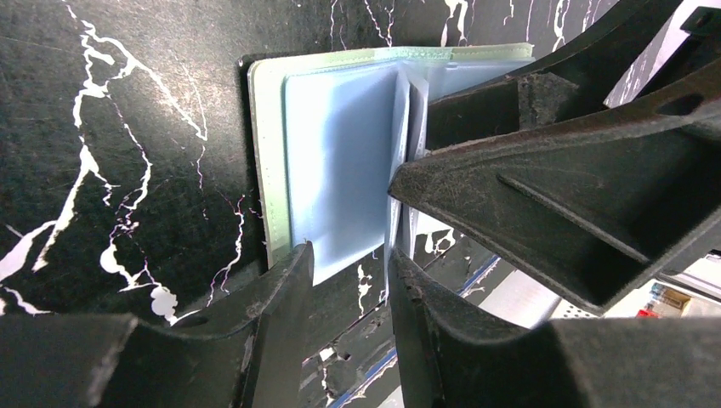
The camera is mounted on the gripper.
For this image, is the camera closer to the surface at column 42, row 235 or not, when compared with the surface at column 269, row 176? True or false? True
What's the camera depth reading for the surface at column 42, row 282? ~10.2cm
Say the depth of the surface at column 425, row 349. ~7.0cm
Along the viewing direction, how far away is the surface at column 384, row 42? ~15.5cm
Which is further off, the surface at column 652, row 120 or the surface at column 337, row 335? The surface at column 337, row 335
